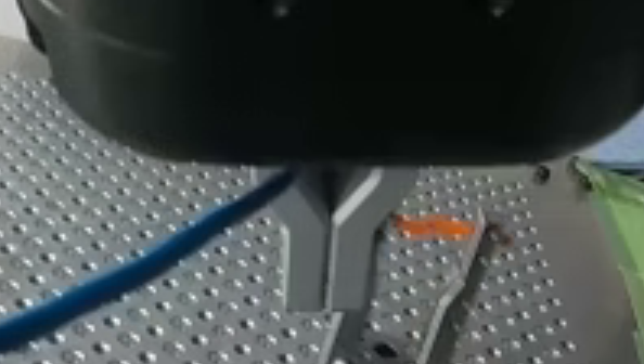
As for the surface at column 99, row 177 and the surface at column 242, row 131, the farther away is the surface at column 99, row 177.
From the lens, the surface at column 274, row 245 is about 52.2 cm away.
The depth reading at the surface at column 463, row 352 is 47.3 cm.
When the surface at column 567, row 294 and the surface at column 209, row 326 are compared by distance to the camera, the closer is the surface at column 209, row 326.
